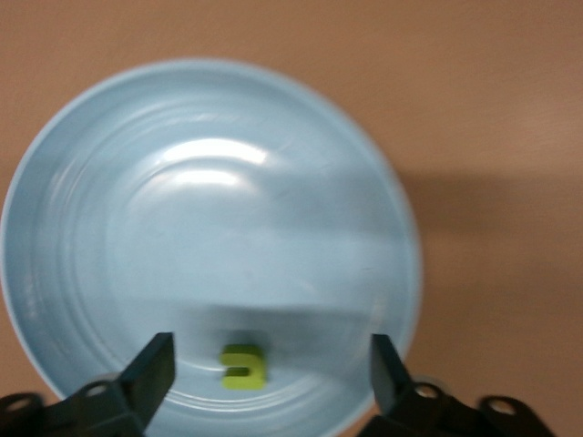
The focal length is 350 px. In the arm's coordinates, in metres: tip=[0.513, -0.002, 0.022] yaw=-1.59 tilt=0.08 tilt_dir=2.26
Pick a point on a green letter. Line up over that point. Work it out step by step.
Green letter: pixel (243, 367)
Going straight down, the gripper lands at: (277, 332)
Error right in the picture ≈ -0.019 m
Error up in the picture ≈ -0.018 m
Picture right, in the arm's axes = (cos(yaw), sin(yaw)) = (cos(-1.59), sin(-1.59)) = (-0.019, -1.000)
Picture up, in the arm's axes = (-sin(yaw), cos(yaw)) = (1.000, -0.019)
Move = error right × picture right + error up × picture up = -0.019 × (-0.019, -1.000) + (-0.018) × (1.000, -0.019) = (-0.018, 0.019) m
New position = tip + move = (0.513, -0.002) + (-0.018, 0.019) = (0.495, 0.017) m
Length of the move = √((-0.018)² + 0.019²) = 0.026 m
Lined up already (within 0.02 m)? 0.026 ≥ 0.02, so no
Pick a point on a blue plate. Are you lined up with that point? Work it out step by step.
Blue plate: pixel (109, 228)
Going straight down, the gripper lands at: (277, 332)
Error right in the picture ≈ -0.088 m
Error up in the picture ≈ 0.056 m
Picture right, in the arm's axes = (cos(yaw), sin(yaw)) = (cos(-1.59), sin(-1.59)) = (-0.019, -1.000)
Picture up, in the arm's axes = (-sin(yaw), cos(yaw)) = (1.000, -0.019)
Move = error right × picture right + error up × picture up = -0.088 × (-0.019, -1.000) + 0.056 × (1.000, -0.019) = (0.058, 0.087) m
New position = tip + move = (0.513, -0.002) + (0.058, 0.087) = (0.571, 0.085) m
Length of the move = √(0.058² + 0.087²) = 0.105 m
Lined up (within 0.02 m)? 0.105 ≥ 0.02, so no
